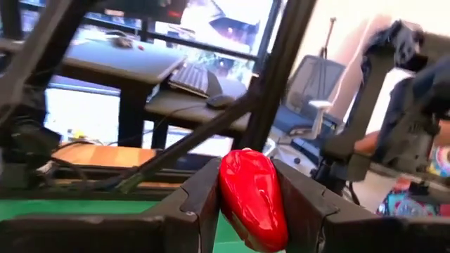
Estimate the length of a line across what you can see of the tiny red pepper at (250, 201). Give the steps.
True size: about 2.4 cm
Edges: (221, 206), (282, 196)
Size in pixels = sqrt((282 - 221)^2 + (206 - 196)^2) = 62 px
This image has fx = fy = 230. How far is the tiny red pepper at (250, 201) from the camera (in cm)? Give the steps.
Distance = focal length * true size / size in pixels = 230 * 2.4 / 62 = 8.9 cm
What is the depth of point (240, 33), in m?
3.320
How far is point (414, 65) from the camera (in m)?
0.331
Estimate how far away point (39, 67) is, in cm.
31.5
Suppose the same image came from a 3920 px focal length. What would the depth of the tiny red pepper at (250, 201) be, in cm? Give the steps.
Distance = focal length * true size / size in pixels = 3920 * 2.4 / 62 = 151.7 cm
